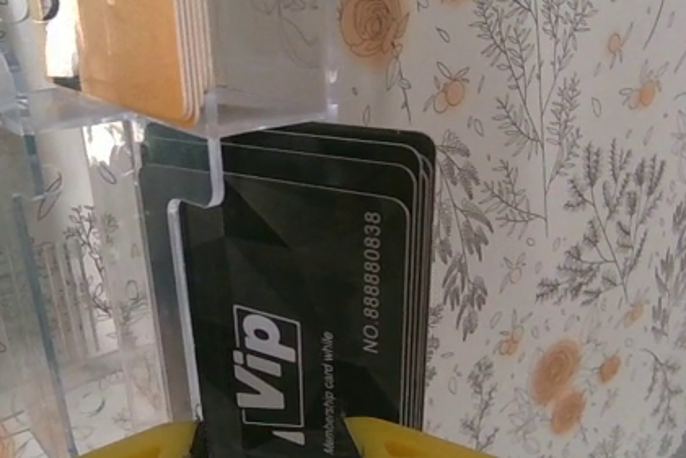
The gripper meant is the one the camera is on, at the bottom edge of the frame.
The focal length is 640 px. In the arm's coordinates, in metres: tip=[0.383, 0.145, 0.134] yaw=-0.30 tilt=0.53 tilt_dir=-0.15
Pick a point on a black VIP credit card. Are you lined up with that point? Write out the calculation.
Black VIP credit card: at (302, 338)
Where the gripper would land: (162, 319)
Error right in the picture ≈ 0.017 m
Error up in the picture ≈ 0.003 m
Picture right, in the arm's axes = (cos(yaw), sin(yaw)) = (cos(-0.30), sin(-0.30)) = (0.955, -0.296)
Picture up, in the arm's axes = (-sin(yaw), cos(yaw)) = (0.296, 0.955)
Move = error right · picture right + error up · picture up = 0.017 · (0.955, -0.296) + 0.003 · (0.296, 0.955) = (0.017, -0.002) m
New position = tip + move = (0.383, 0.145) + (0.017, -0.002) = (0.400, 0.143) m
Length of the move = √(0.017² + (-0.002)²) = 0.017 m
Lined up (within 0.02 m)? 0.017 < 0.02, so yes
